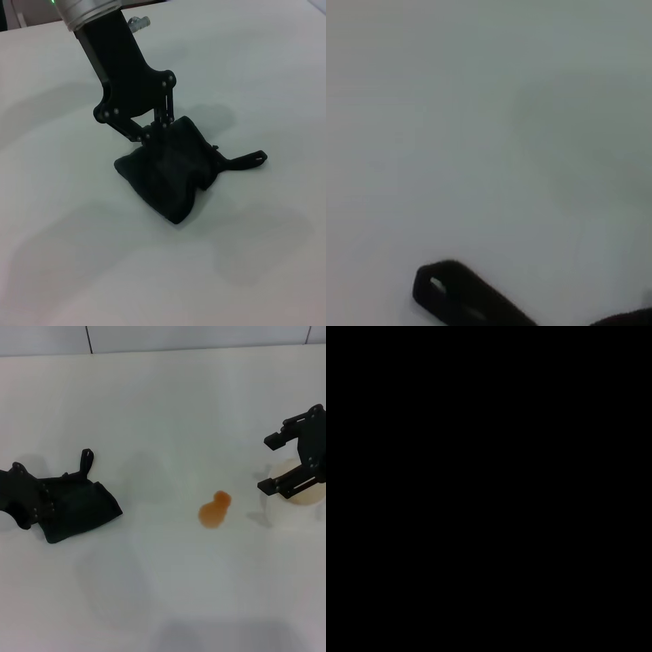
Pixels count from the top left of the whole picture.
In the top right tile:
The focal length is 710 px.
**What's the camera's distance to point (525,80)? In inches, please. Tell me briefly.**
The range from the camera to point (525,80) is 11.3 in.

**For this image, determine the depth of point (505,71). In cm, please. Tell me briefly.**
From the lens, point (505,71) is about 28.9 cm away.

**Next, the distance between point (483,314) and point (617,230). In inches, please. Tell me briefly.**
A string stretched from point (483,314) to point (617,230) would measure 2.1 in.

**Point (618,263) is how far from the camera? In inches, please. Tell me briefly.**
The camera sees point (618,263) at a depth of 9.3 in.

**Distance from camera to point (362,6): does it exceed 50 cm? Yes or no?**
No.

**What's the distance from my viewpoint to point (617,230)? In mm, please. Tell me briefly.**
From the viewpoint of this photo, point (617,230) is 244 mm away.

